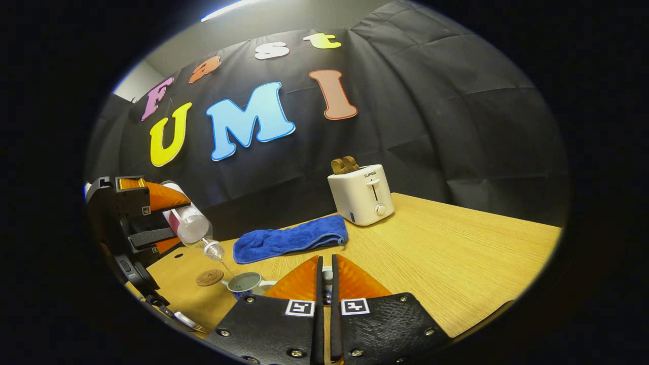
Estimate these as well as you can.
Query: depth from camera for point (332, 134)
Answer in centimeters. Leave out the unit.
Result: 65.3
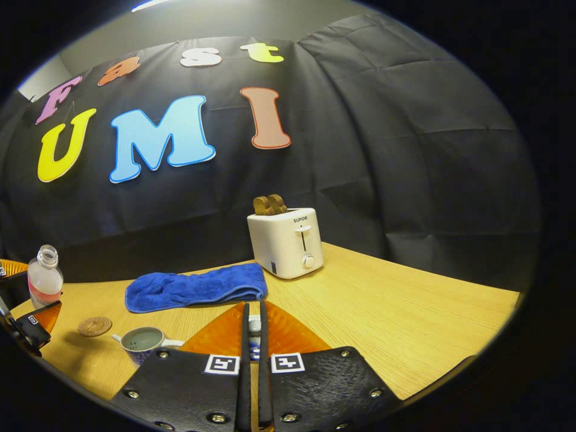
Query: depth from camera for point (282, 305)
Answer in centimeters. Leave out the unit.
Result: 30.8
